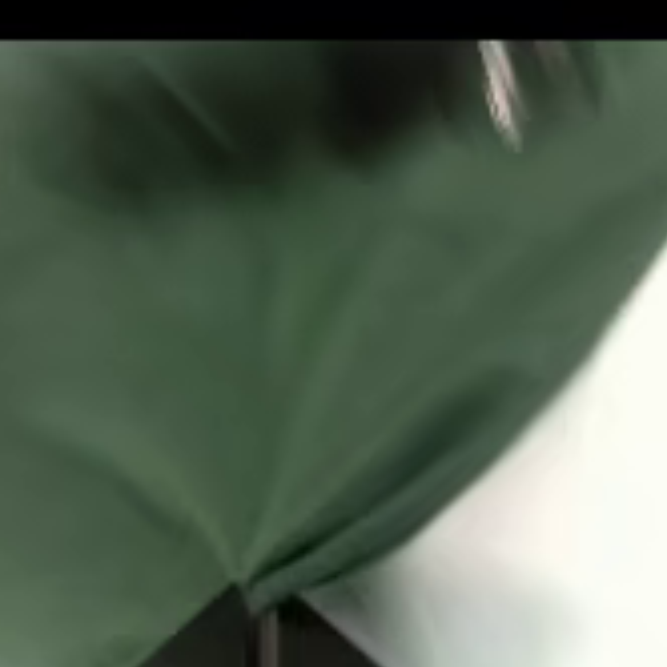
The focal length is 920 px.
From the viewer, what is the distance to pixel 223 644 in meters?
0.15

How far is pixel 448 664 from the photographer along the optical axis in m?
0.35

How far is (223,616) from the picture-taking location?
166mm

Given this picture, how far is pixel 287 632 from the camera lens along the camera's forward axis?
159mm

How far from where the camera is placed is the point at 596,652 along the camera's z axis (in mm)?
334
